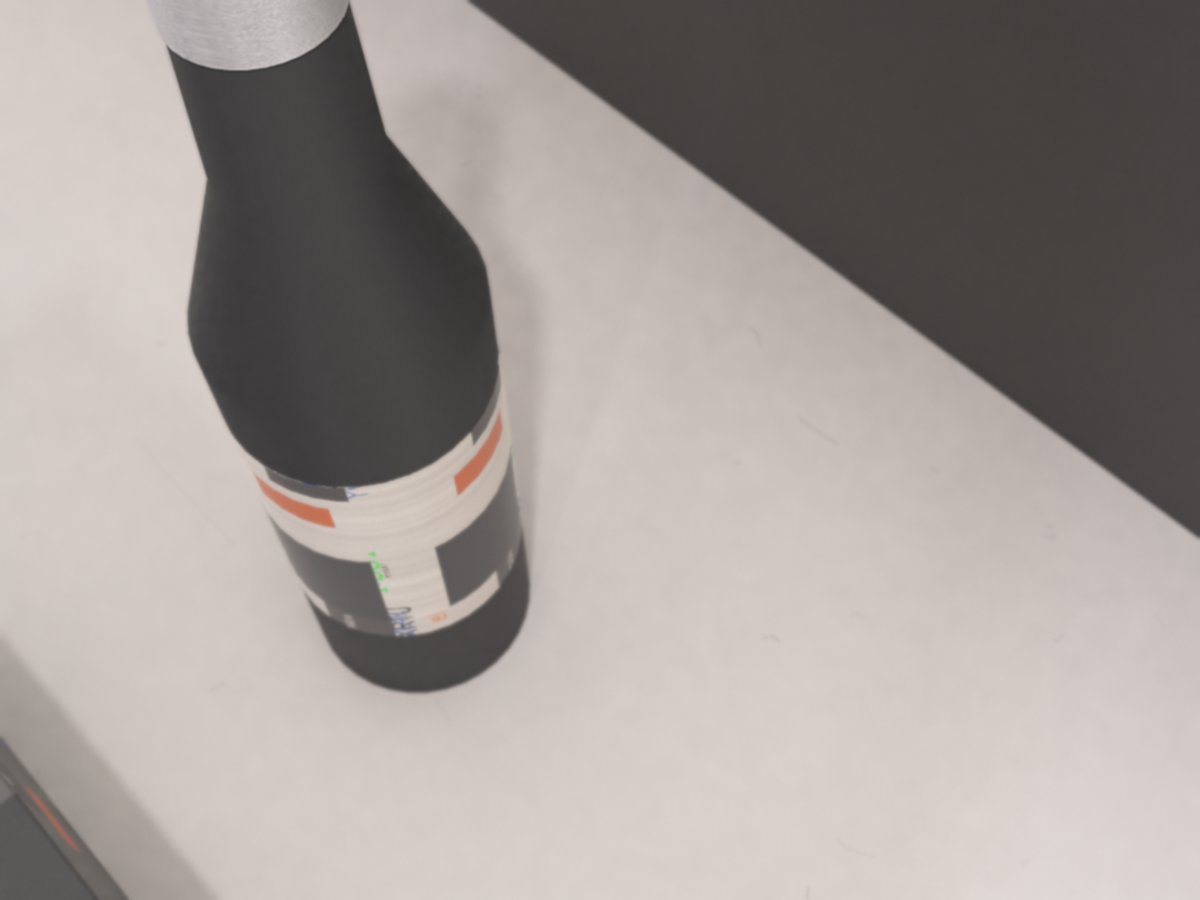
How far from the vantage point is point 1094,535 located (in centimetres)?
40.4

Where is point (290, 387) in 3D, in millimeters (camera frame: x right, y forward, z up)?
(-57, 259, 11)

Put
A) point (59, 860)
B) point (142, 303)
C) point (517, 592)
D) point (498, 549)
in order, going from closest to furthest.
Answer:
point (59, 860)
point (498, 549)
point (517, 592)
point (142, 303)

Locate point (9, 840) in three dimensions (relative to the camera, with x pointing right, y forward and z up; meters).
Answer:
(-0.129, 0.308, -0.085)

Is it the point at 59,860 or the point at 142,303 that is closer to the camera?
the point at 59,860

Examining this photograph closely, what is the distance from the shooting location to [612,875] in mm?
358

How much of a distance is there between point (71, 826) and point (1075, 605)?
0.904 ft

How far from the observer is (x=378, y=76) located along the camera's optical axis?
1.645 feet

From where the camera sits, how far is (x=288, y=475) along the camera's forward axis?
285mm

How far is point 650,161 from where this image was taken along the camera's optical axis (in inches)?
18.86

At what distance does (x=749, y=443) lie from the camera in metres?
0.422

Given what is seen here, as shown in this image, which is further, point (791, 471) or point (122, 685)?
point (791, 471)

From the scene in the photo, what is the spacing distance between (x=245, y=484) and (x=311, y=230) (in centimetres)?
19.4

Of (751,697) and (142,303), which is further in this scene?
(142,303)

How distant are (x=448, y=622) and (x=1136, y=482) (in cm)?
20.4

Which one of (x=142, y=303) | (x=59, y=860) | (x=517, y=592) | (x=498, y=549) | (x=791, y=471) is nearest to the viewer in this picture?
(x=59, y=860)

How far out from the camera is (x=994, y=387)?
0.430 m

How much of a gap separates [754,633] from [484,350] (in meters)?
0.147

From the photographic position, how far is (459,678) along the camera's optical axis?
1.248 feet

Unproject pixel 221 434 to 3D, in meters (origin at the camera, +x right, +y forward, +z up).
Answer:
(-0.114, 0.426, 0.005)

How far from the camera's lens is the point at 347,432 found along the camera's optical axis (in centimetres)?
26.6

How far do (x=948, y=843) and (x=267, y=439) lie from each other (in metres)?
0.204

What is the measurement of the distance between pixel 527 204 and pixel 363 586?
187 mm
